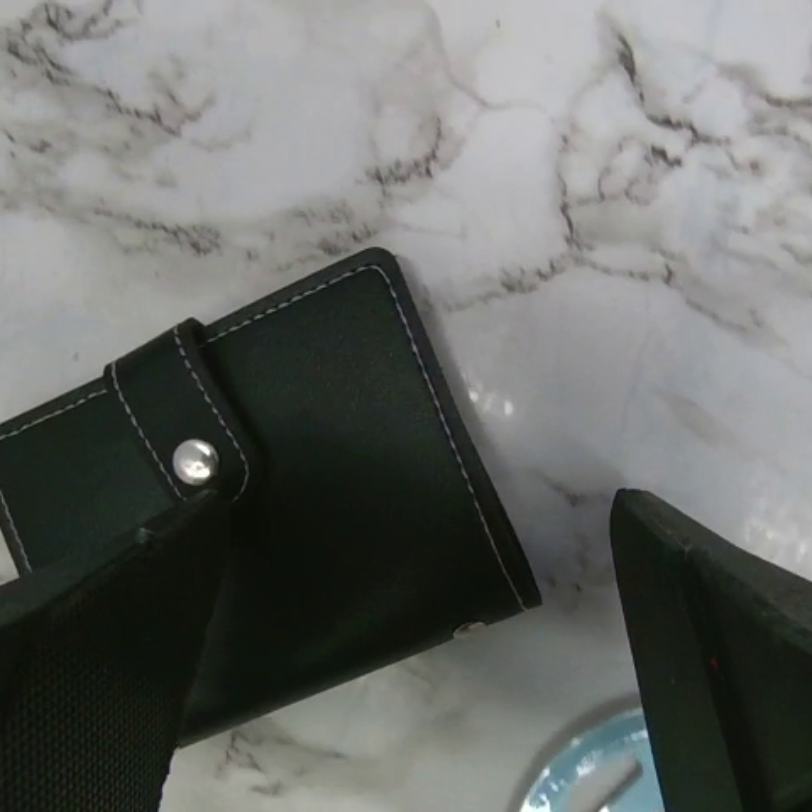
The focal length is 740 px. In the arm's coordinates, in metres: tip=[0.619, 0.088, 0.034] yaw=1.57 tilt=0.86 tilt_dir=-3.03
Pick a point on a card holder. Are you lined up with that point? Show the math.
Card holder: pixel (376, 557)
Spot straight below the gripper: (421, 504)
Gap right in the image ≈ -0.010 m
Gap up in the image ≈ -0.011 m
Image right, in the arm's axes = (cos(yaw), sin(yaw)) = (cos(1.57), sin(1.57)) = (0.001, 1.000)
Image up, in the arm's axes = (-sin(yaw), cos(yaw)) = (-1.000, 0.001)
Move = gap right * image right + gap up * image up = -0.010 * (0.001, 1.000) + (-0.011) * (-1.000, 0.001) = (0.011, -0.010) m
Target = tip + move = (0.619, 0.088) + (0.011, -0.010) = (0.630, 0.078) m
Length of the move = sqrt(0.011^2 + (-0.010)^2) = 0.015 m
Lined up (within 0.02 m)? 0.015 < 0.02, so yes
